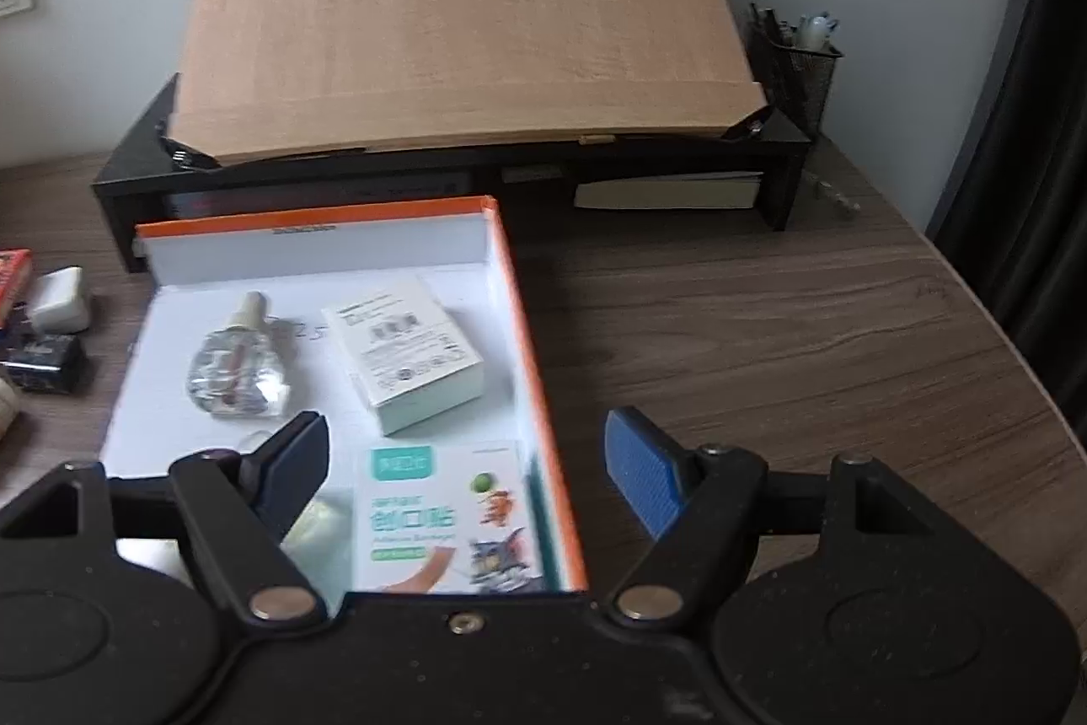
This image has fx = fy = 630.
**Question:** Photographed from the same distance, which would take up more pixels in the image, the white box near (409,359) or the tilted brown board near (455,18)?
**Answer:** the tilted brown board

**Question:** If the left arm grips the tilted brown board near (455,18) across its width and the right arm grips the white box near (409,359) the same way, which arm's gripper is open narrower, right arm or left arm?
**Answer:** right arm

